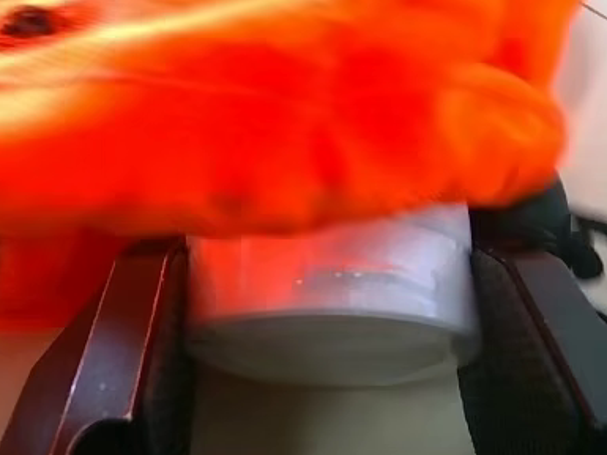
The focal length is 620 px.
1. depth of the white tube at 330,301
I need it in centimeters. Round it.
About 7 cm from the camera.
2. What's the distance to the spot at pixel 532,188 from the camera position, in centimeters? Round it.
8 cm, roughly.
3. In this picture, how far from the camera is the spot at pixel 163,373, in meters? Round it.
Its depth is about 0.06 m.
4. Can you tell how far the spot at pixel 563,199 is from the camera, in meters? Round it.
The camera is 0.09 m from the spot at pixel 563,199.
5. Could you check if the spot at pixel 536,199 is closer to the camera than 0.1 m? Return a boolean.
True
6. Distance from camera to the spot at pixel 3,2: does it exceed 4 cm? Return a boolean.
True
